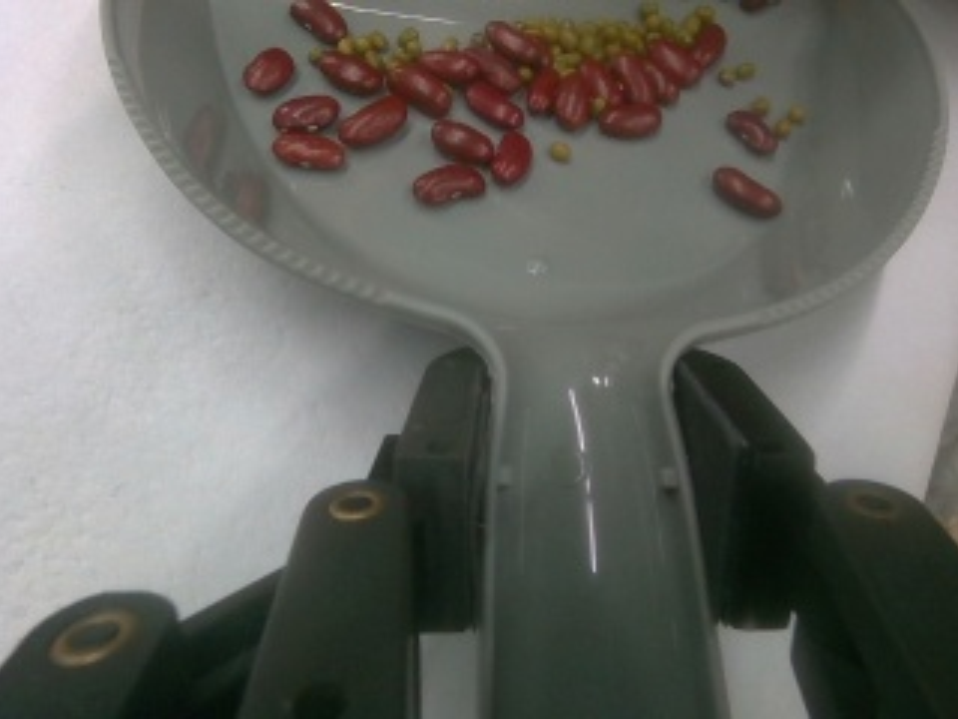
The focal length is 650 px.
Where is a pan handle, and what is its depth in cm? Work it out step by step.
Position in the image: (597, 621)
Edges: (489, 527), (693, 527)
Size in pixels = 693 − 489 = 204 px
Actual size ≈ 2.4 cm
Depth = focal length × actual size ÷ size in pixels = 650 × 2.4 ÷ 204 = 7.6 cm
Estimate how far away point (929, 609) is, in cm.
5.3
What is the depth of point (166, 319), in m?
0.130
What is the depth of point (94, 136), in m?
0.146
